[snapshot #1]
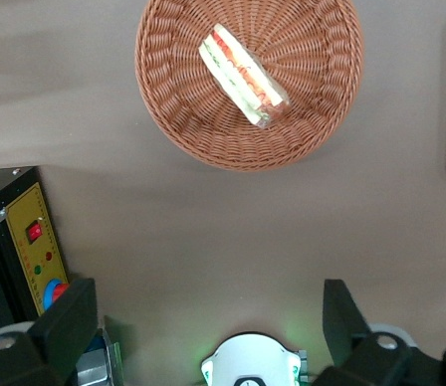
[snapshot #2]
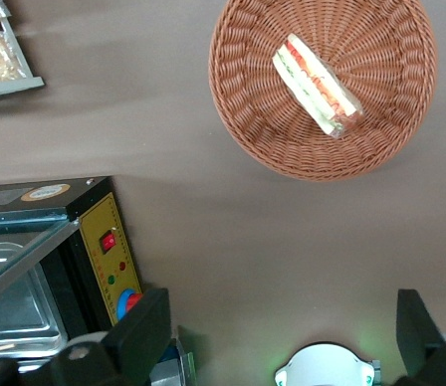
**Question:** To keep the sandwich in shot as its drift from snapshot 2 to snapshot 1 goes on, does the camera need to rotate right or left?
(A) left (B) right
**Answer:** A

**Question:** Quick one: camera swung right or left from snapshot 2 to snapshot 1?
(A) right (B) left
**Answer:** A

